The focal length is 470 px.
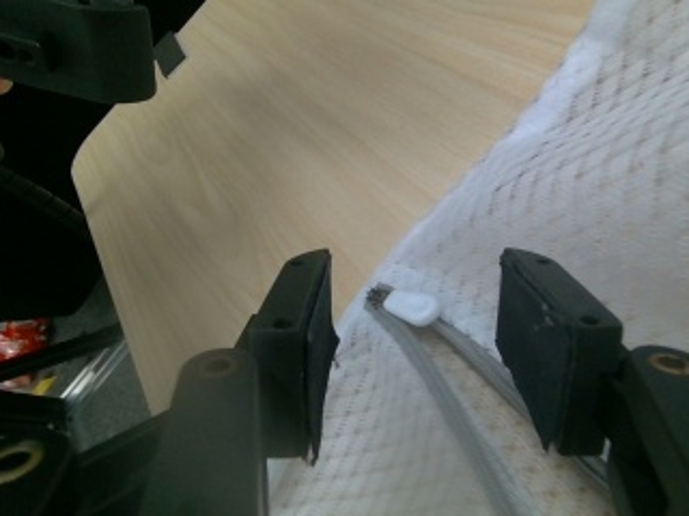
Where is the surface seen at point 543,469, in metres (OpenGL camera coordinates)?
(0.051, -0.054, -0.116)

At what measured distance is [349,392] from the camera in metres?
0.16

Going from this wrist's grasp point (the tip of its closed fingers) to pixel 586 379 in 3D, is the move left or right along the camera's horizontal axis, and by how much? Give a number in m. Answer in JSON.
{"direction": "right", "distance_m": 0.020}

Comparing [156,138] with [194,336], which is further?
[156,138]

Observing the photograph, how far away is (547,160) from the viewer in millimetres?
144

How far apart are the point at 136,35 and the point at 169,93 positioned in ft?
0.74

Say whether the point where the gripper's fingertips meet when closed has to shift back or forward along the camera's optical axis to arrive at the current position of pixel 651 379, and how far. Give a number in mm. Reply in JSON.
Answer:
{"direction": "back", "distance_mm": 53}

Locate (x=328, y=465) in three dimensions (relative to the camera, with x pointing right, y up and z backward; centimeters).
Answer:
(-0.5, -6.7, -15.1)

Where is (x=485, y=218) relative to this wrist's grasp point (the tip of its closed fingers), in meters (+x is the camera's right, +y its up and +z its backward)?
(0.030, 0.020, -0.039)

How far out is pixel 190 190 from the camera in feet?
0.85

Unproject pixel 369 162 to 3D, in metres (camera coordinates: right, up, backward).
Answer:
(0.011, 0.039, -0.193)

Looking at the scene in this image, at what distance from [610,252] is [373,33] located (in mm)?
157

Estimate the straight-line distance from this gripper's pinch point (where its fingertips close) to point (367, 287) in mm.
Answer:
56

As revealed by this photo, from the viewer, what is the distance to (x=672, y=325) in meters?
0.11

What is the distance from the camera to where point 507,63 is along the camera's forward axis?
17.2 centimetres

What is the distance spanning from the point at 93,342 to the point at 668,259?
1.49 m

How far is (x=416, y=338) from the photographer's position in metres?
0.15

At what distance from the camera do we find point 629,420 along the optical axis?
6.1 cm

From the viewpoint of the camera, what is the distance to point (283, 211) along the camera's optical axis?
21.0 centimetres

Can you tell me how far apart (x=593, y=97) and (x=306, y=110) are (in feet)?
0.43

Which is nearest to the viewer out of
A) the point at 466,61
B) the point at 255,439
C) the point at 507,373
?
the point at 255,439

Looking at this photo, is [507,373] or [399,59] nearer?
[507,373]

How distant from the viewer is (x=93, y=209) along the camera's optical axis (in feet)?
1.03

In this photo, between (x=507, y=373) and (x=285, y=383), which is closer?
(x=285, y=383)

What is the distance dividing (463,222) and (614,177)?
4.7 cm

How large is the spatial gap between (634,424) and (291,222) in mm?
162

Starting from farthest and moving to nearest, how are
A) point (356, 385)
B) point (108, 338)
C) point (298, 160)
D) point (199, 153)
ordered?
point (108, 338) → point (199, 153) → point (298, 160) → point (356, 385)
